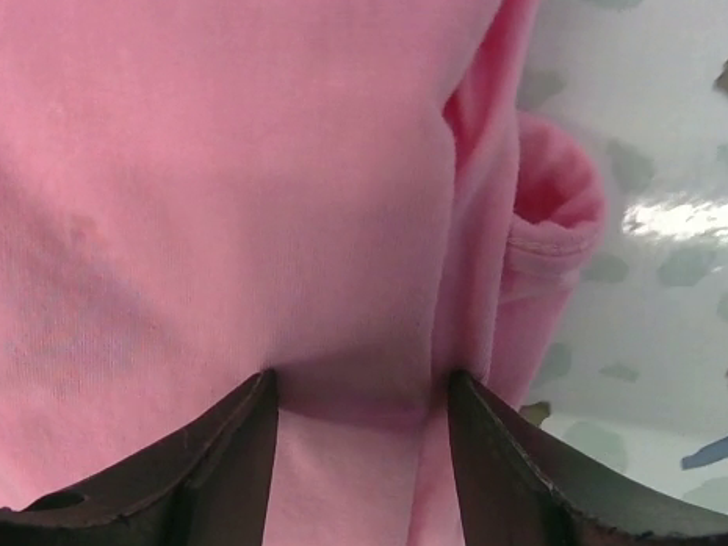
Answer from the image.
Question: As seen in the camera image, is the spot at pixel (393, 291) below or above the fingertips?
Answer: above

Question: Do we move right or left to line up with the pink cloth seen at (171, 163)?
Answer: left

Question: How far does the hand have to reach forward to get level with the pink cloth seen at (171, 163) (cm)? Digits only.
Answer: 2.3

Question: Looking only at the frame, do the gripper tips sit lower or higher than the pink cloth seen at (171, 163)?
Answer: lower

